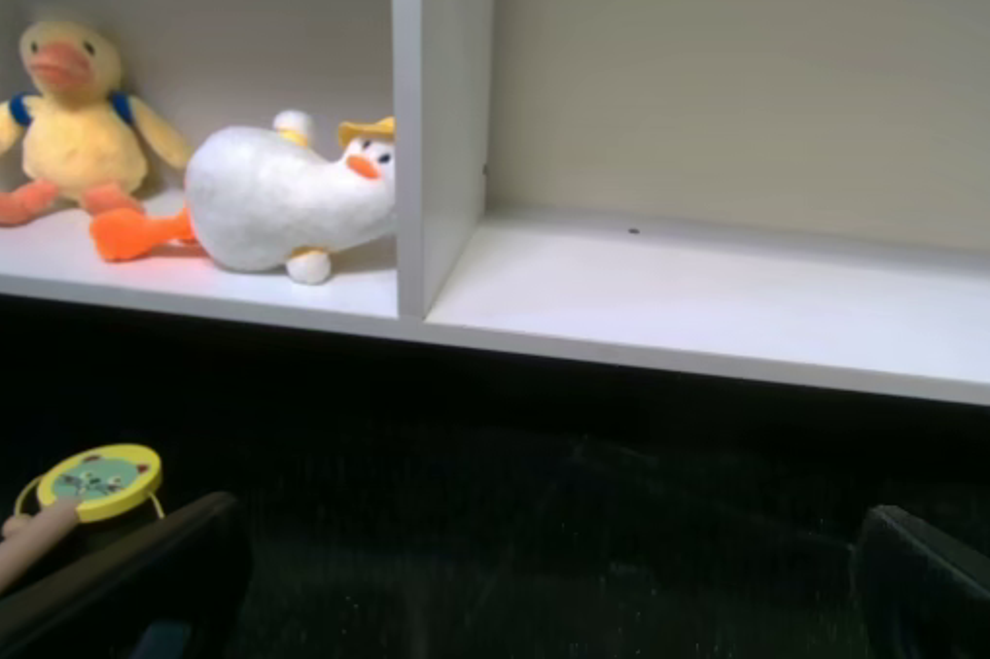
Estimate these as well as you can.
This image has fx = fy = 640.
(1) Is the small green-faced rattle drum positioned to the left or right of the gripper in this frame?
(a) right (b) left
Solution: b
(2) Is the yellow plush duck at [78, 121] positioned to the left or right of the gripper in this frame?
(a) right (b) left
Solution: b
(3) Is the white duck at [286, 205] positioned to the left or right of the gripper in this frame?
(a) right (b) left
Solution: b
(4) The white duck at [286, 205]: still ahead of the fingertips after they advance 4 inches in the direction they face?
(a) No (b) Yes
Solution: b
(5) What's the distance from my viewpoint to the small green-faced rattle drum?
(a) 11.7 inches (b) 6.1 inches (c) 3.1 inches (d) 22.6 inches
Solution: a
